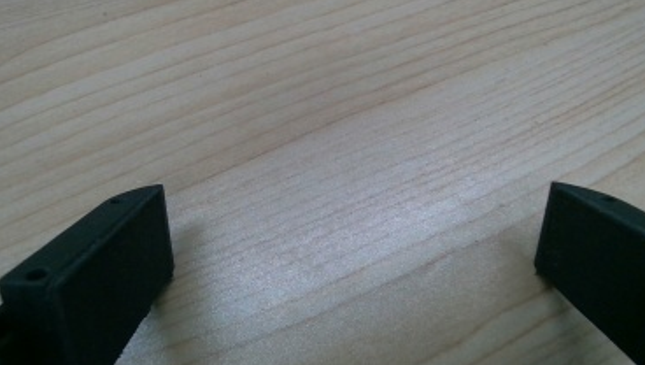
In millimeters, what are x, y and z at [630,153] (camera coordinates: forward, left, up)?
(144, -115, 11)

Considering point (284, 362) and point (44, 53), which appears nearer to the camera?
point (284, 362)

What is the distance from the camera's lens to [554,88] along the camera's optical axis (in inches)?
6.18

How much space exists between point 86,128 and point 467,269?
0.483 ft

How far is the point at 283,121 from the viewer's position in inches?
5.75

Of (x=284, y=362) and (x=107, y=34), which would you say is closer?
(x=284, y=362)

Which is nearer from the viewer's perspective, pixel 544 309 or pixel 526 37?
pixel 544 309

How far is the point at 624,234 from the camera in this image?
78 millimetres

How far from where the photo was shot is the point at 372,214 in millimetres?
131

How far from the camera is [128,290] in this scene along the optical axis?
7.6 centimetres

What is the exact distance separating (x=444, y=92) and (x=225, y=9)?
105 millimetres

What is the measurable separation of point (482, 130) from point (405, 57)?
0.045 m

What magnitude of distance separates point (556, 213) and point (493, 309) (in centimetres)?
4.0

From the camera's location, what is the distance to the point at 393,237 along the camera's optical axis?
128 millimetres

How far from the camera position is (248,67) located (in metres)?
0.158

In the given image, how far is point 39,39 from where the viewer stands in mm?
165

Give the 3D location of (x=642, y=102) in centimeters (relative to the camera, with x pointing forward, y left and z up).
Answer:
(15.4, -12.8, 3.2)

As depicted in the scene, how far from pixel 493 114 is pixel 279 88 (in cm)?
8.5

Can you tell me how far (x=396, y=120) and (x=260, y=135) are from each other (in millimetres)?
53

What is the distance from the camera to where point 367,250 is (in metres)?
0.126

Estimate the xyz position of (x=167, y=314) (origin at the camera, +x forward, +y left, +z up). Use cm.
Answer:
(11.6, 4.8, -4.1)
